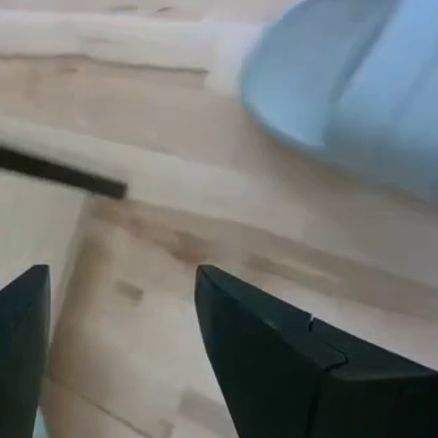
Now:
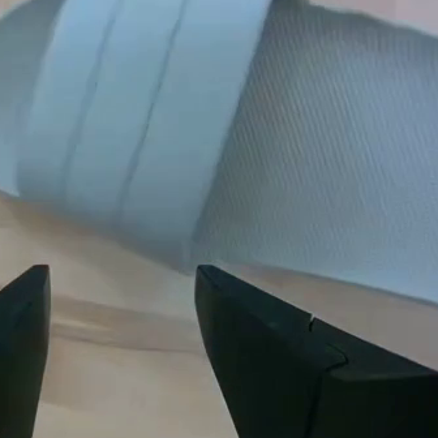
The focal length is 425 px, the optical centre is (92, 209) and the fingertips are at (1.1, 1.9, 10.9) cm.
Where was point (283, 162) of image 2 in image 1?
out of view
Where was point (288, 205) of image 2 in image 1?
out of view
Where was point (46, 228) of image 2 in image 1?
[305, 178]
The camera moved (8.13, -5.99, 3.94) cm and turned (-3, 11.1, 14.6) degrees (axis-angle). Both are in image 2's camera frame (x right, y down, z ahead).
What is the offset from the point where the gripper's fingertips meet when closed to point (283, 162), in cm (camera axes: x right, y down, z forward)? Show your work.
Same point in image 1: out of view, so can't triangulate
Estimated depth: about 16.6 cm
Right of the camera = (x - centre x) * depth / focal length = (283 - 92) * 16.6 / 425 = 7.5 cm
Down from the camera = (y - centre y) * depth / focal length = (162 - 209) * 16.6 / 425 = -1.8 cm
Offset = (right, down, depth) - fingertips = (7.5, -1.8, 16.6) - (1.1, 1.9, 10.9) = (6.4, -3.7, 5.7) cm
Is that point where the fingertips would close? no
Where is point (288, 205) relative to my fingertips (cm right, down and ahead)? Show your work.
Same point in image 1: out of view, so can't triangulate
Estimated depth: about 16.7 cm
Right of the camera = (x - centre x) * depth / focal length = (288 - 92) * 16.7 / 425 = 7.7 cm
Down from the camera = (y - centre y) * depth / focal length = (205 - 209) * 16.7 / 425 = -0.2 cm
Offset = (right, down, depth) - fingertips = (7.7, -0.2, 16.7) - (1.1, 1.9, 10.9) = (6.6, -2.1, 5.8) cm
Is that point where the fingertips would close? no
